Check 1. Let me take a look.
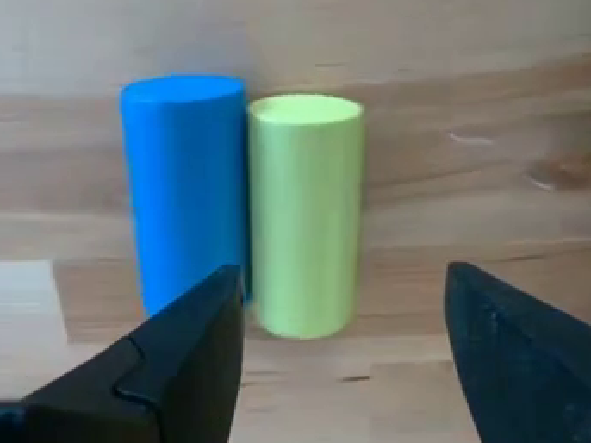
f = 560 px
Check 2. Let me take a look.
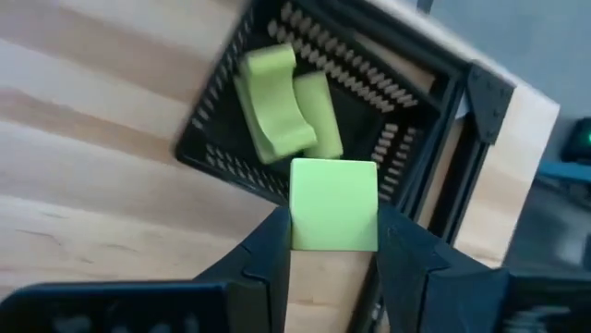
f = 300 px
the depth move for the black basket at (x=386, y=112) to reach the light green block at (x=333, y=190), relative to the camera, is closer
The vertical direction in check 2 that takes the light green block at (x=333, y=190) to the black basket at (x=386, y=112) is up.
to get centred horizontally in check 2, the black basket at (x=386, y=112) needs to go left.
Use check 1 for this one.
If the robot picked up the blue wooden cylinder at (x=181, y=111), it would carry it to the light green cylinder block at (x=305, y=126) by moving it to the right in the frame.
